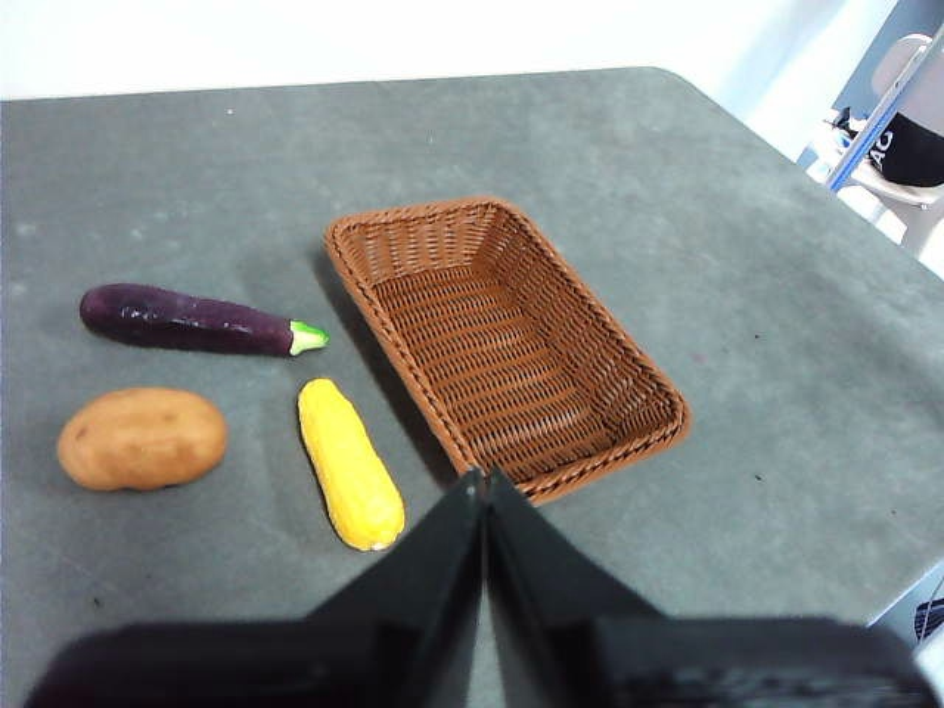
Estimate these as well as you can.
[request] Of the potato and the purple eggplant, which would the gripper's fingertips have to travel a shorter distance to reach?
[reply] The potato.
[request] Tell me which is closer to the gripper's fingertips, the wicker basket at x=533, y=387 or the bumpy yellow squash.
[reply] The bumpy yellow squash.
